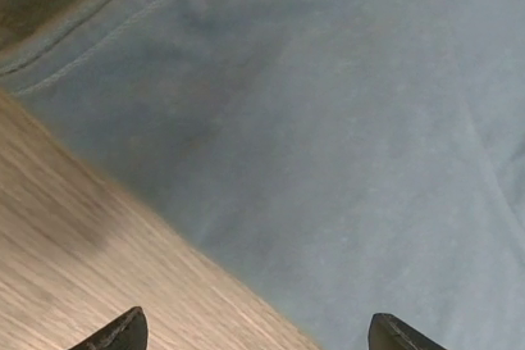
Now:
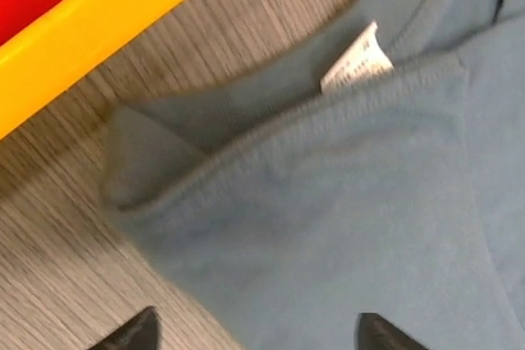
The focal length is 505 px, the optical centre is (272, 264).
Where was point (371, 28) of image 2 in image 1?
out of view
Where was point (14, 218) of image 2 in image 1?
out of view
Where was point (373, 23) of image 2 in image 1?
out of view
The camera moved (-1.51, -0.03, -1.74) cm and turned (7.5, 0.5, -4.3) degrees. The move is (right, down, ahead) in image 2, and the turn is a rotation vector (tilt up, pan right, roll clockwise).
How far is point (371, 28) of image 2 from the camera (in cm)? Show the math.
Match in image 1: out of view, so can't triangulate
Depth by eye: about 17.7 cm
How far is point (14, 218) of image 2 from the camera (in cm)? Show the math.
Match in image 1: out of view, so can't triangulate
Depth by eye: about 15.6 cm
